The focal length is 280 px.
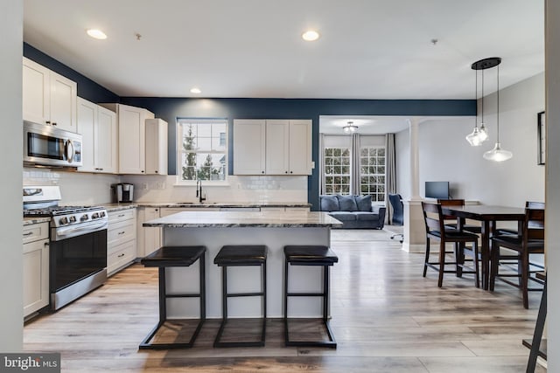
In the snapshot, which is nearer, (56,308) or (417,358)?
(417,358)

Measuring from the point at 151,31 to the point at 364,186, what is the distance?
287 inches

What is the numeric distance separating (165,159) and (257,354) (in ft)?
12.0

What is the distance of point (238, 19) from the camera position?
252cm

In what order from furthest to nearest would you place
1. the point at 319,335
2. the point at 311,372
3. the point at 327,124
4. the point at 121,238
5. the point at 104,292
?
the point at 327,124 → the point at 121,238 → the point at 104,292 → the point at 319,335 → the point at 311,372

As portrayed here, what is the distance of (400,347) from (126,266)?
3610mm

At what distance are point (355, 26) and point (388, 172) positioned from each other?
21.9 feet

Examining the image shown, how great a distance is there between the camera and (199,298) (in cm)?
245

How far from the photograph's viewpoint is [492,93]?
4629 millimetres

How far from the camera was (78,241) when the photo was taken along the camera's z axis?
288cm

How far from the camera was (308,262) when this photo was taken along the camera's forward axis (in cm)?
211

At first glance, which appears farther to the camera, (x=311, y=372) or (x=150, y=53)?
(x=150, y=53)

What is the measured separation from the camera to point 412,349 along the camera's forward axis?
2.04m

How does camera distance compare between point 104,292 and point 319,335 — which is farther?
point 104,292

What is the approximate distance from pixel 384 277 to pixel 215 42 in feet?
11.2

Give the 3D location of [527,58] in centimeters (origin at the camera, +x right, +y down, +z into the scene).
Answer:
(293, -151, 335)

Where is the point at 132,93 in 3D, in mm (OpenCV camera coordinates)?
(-2399, -1509, 4605)

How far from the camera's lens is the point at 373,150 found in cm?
879

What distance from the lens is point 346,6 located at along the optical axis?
2.32m

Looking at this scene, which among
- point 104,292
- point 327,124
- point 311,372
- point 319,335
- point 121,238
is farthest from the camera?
point 327,124

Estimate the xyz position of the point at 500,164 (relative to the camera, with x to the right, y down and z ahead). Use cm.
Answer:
(359, -36, 462)

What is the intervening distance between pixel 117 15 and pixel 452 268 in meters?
5.05

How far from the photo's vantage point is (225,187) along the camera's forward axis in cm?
485
